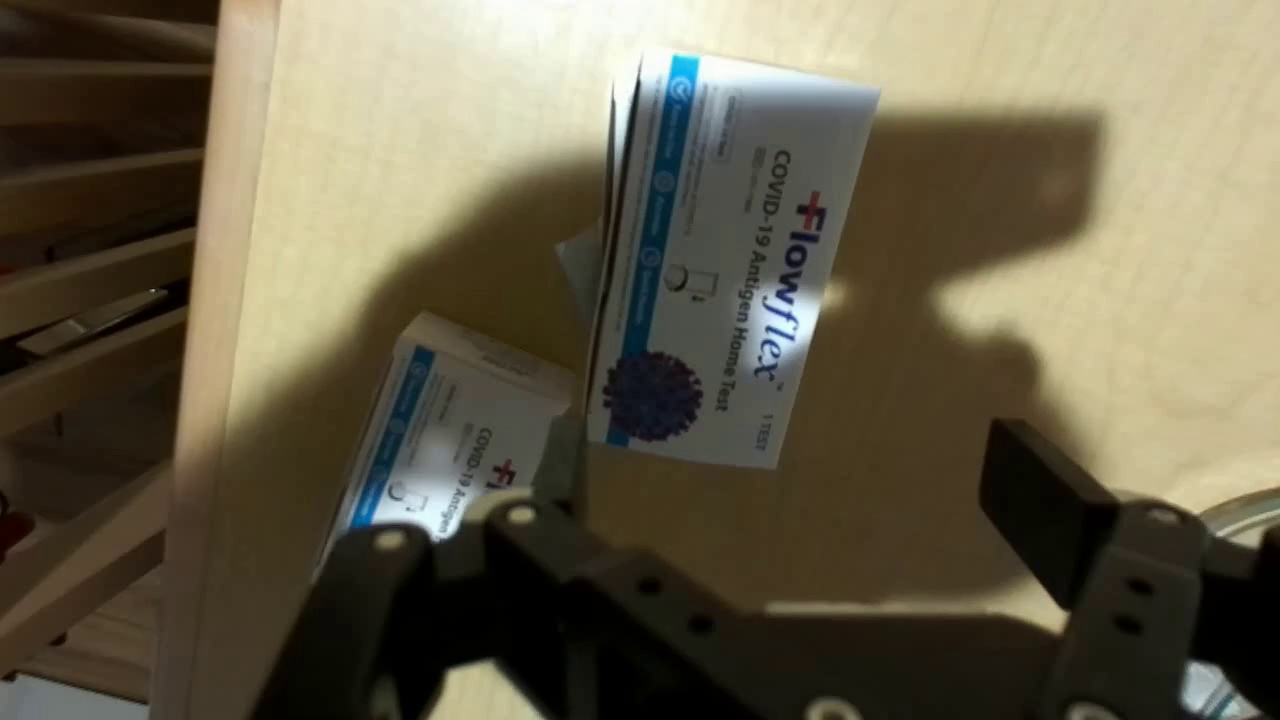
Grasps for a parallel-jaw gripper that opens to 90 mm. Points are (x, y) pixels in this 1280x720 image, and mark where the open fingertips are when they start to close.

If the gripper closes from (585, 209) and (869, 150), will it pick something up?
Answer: Yes

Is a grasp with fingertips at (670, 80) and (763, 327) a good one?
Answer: No

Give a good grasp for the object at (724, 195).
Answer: [[577, 234], [839, 282]]

